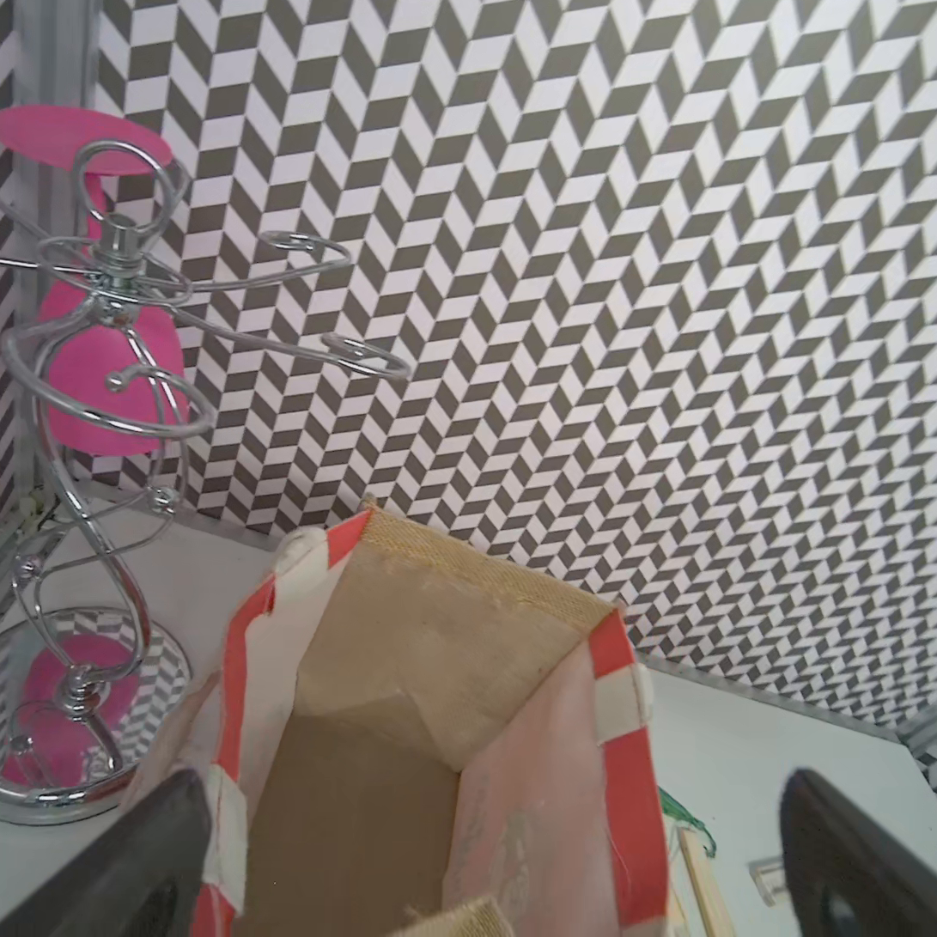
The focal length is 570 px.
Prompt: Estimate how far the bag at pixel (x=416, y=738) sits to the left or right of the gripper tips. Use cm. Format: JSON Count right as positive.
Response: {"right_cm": -4.3}

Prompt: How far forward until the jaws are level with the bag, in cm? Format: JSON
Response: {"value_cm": 27.5}

